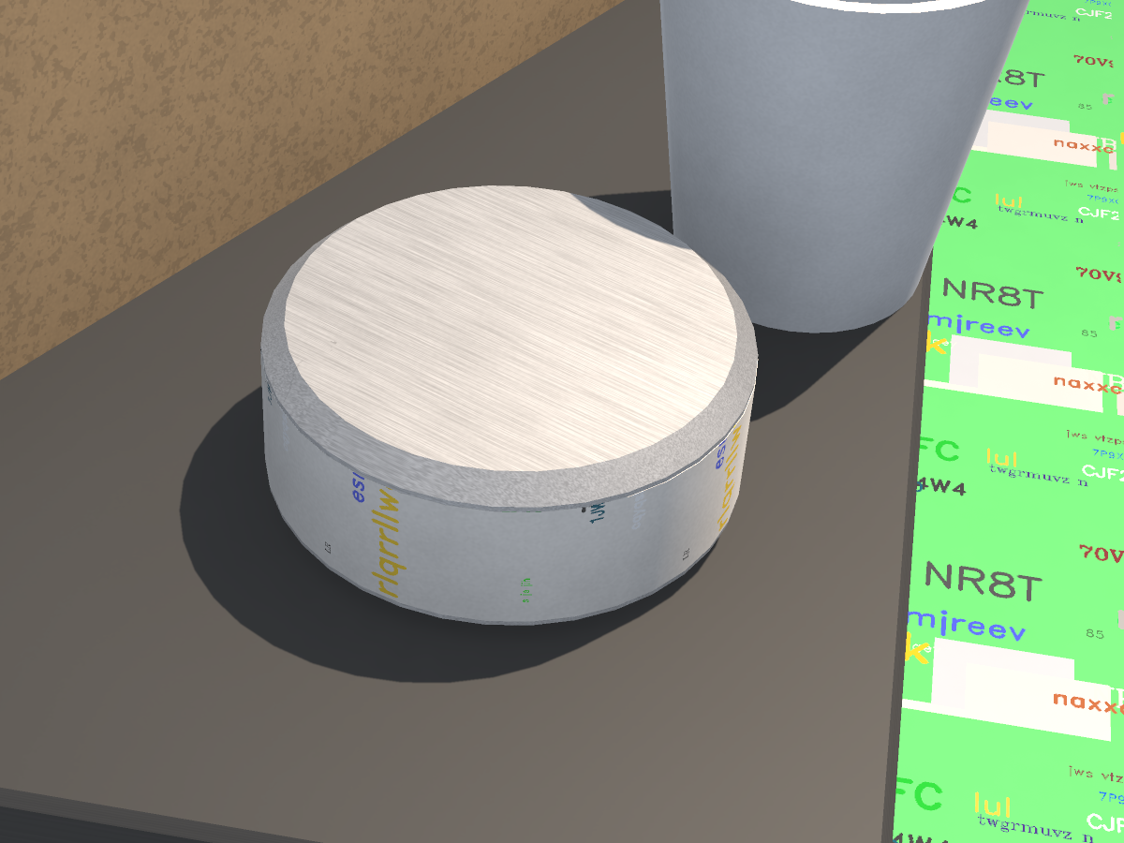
Input: Let me know the depth of the can at pixel <506, 404>. Use mm. Number only.
Output: 364
Input: Is pixel <687, 95> nearer to the point the photo was taken from than pixel <829, 749>? (yes/no)
Output: no
Input: From the camera's point of view, which is nearer: pixel <368, 254> or pixel <519, 176>?
Output: pixel <368, 254>
Input: depth from camera for pixel <608, 757>
Use mm. Number only.
Output: 355
Input: Distance of pixel <810, 598> relative to the can at pixel <506, 404>? Use mm. Number only.
Output: 65
Input: Distance of pixel <801, 445> from the lens? Use mm. Number only.
Output: 413
Input: What is the distance between pixel <801, 445> and pixel <519, 176>, measured point to point? Use mm. Number only.
Output: 97
Input: What's the camera depth reading for pixel <810, 598>? Use mm. Number only.
Output: 383
